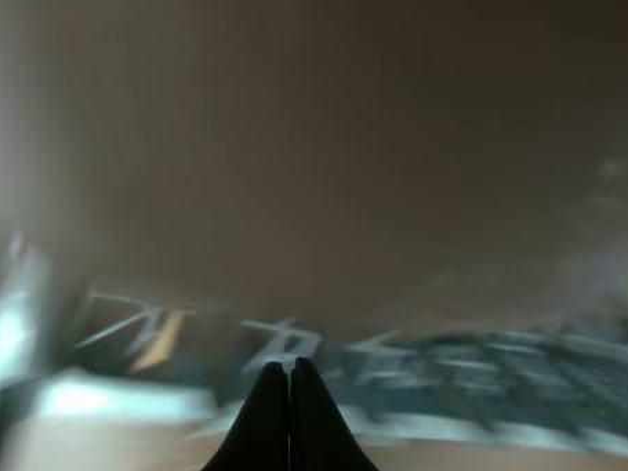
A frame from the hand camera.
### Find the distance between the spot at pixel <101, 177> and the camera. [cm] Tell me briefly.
Looking through the camera, the spot at pixel <101, 177> is about 16.9 cm away.

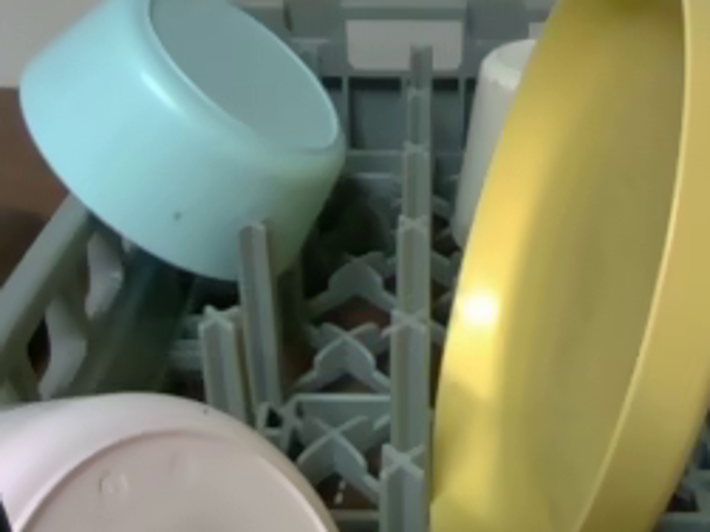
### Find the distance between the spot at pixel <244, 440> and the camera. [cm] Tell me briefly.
Looking through the camera, the spot at pixel <244, 440> is about 19.2 cm away.

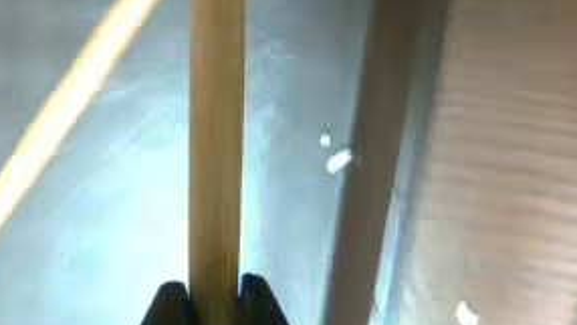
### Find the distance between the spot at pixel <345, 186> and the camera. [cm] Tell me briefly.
Looking through the camera, the spot at pixel <345, 186> is about 16.6 cm away.

